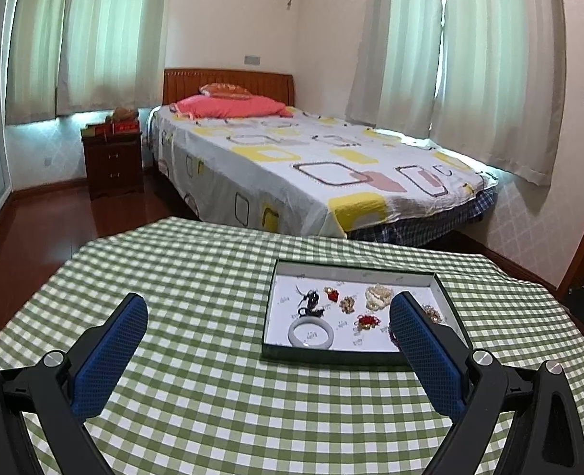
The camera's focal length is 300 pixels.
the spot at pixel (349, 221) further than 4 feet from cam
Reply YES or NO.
NO.
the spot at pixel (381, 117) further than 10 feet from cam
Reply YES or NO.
NO.
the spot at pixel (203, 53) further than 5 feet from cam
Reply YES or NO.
YES.
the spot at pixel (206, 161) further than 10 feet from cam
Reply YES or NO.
NO.
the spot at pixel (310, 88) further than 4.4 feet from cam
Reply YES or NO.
YES.
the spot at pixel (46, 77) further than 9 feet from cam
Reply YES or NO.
NO.
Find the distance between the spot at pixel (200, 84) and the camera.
Approximately 7.5 feet.
